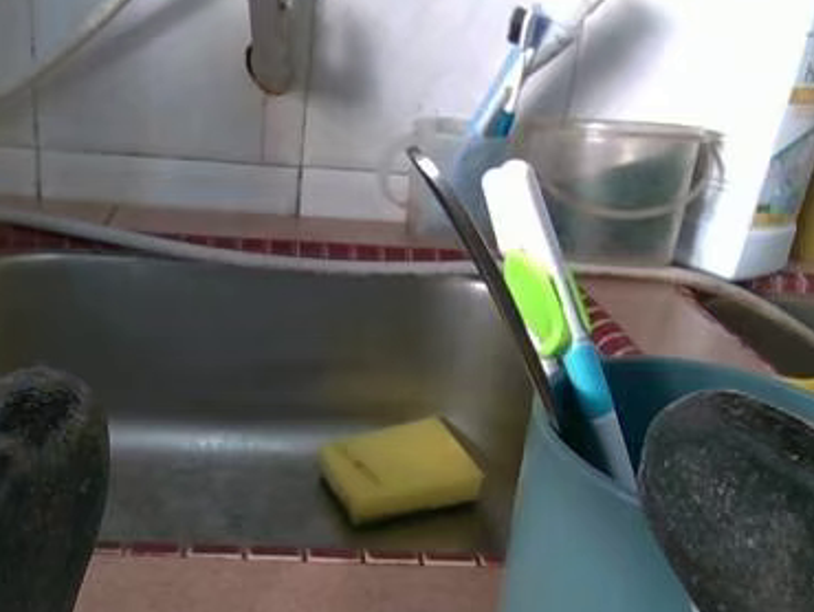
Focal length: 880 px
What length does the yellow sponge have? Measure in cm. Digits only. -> 9.8
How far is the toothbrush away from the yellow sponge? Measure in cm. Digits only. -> 39.9
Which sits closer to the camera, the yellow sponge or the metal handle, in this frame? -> metal handle
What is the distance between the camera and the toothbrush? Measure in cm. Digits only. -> 20.1
